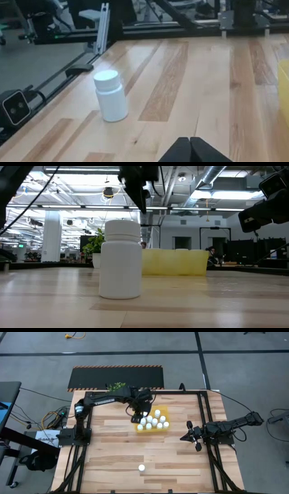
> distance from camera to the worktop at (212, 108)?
394 millimetres.
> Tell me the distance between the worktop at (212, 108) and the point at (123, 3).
481 millimetres.
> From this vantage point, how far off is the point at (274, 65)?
495 millimetres.
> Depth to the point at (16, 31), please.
4408 millimetres.
